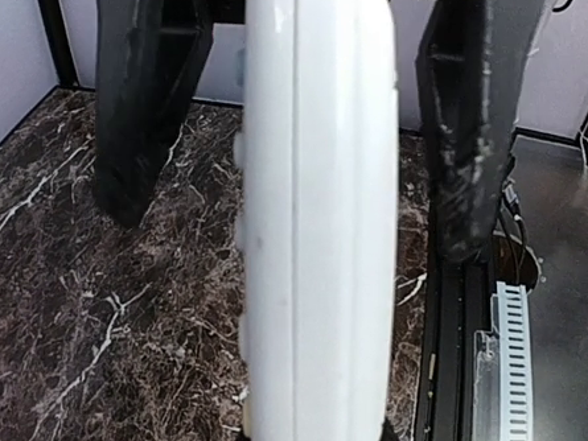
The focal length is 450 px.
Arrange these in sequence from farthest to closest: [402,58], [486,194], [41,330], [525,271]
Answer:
[402,58] > [525,271] > [41,330] > [486,194]

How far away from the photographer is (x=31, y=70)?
2.425 feet

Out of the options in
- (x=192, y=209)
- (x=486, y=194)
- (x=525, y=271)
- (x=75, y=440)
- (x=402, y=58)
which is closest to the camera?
(x=486, y=194)

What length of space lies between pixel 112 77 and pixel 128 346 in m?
0.437

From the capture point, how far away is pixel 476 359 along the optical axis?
1.444 feet

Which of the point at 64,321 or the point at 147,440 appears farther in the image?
the point at 64,321

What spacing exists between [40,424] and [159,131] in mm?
440

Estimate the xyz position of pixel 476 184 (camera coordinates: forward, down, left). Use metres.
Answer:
(0.071, -0.006, -0.030)

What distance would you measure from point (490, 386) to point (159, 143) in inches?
17.60

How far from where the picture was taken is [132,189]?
0.237 ft

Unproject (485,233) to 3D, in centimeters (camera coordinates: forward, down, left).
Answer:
(7.2, 0.2, -3.2)

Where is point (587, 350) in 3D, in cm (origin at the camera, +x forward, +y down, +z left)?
(43.9, 15.7, -34.0)

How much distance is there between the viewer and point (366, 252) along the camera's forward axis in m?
0.058

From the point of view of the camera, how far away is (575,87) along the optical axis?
625 mm

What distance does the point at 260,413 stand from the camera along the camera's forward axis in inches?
2.30

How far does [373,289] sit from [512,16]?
0.173ft

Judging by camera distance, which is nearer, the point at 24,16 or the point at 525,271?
the point at 525,271

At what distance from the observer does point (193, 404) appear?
412 millimetres

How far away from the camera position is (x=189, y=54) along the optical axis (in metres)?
0.107

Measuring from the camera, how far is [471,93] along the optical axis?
0.238ft

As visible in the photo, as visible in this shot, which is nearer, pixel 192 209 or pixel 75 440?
pixel 75 440

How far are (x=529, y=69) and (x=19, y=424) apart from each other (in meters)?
0.841

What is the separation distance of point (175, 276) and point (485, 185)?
1.569 feet
